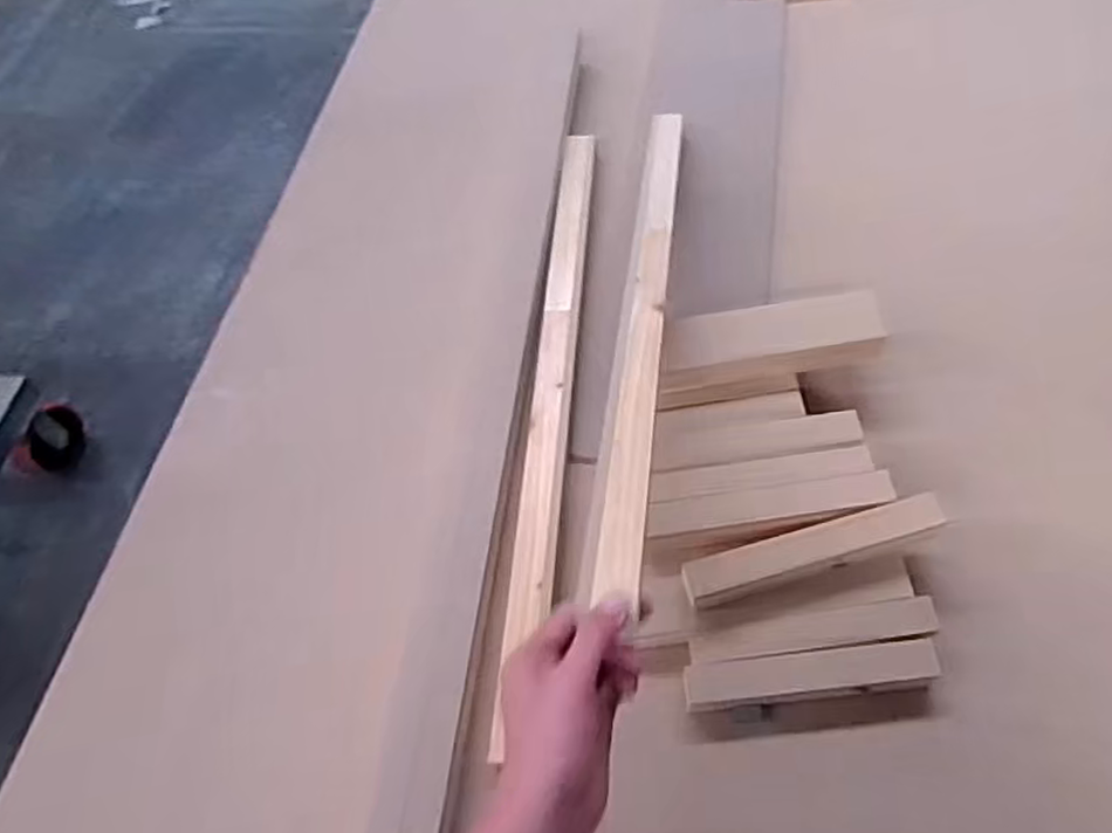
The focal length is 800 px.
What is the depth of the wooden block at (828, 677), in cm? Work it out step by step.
Edge pixels: (684, 691), (938, 660)
Physical span ≈ 21.8 cm
Span in pixels = √((938 - 684)² + (691 - 660)²) = 256 px
Depth = focal length · physical span / span in pixels = 800 · 21.8 / 256 = 68.1 cm
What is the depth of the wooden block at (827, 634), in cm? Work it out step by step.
Edge pixels: (688, 649), (936, 613)
Physical span ≈ 21.5 cm
Span in pixels = √((936 - 688)² + (649 - 613)²) = 251 px
Depth = focal length · physical span / span in pixels = 800 · 21.5 / 251 = 68.5 cm
